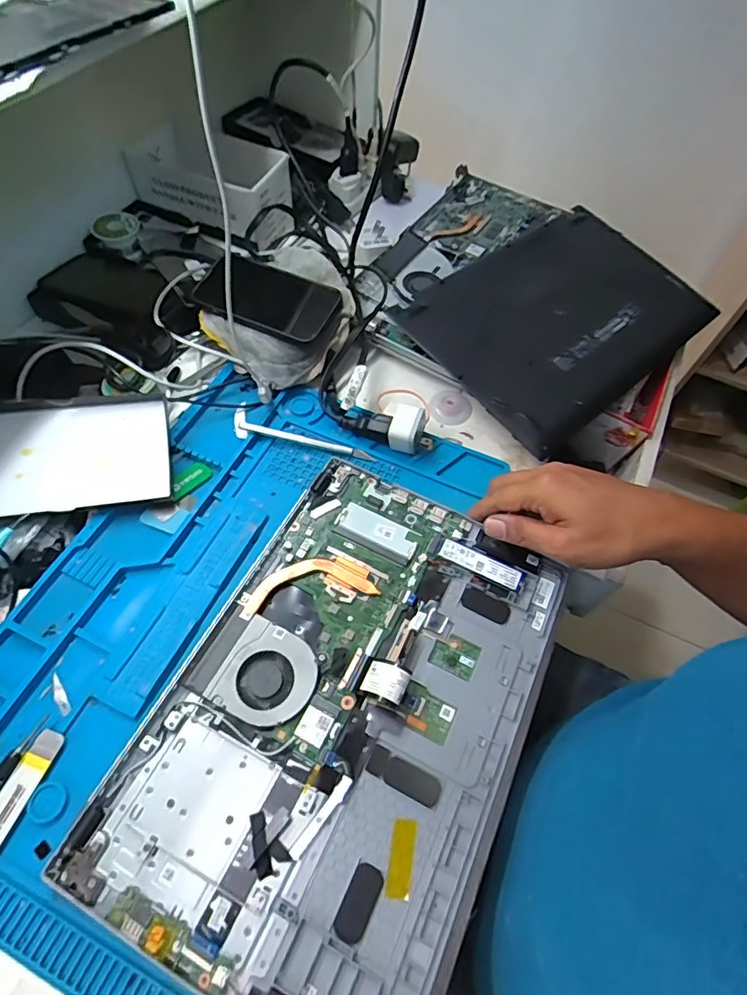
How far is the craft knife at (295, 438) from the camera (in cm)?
50.4
